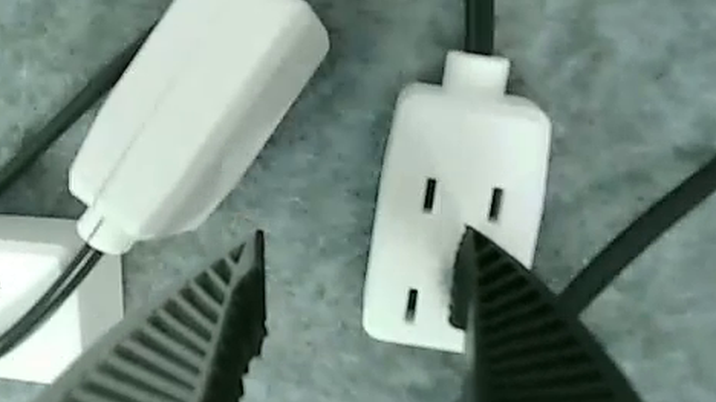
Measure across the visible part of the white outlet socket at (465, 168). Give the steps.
Physical span ≈ 5.5 cm
Opposite edges: (437, 348), (483, 55)
Span in pixels = sqrt((483 - 437)^2 + (348 - 55)^2) = 297 px
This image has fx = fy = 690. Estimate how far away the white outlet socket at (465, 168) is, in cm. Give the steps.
Depth = focal length * physical span / span in pixels = 690 * 5.5 / 297 = 12.8 cm
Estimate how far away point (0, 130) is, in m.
0.140
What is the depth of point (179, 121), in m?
0.108
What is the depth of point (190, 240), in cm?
14.3
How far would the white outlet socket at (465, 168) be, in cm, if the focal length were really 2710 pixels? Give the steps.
Depth = focal length * physical span / span in pixels = 2710 * 5.5 / 297 = 50.2 cm
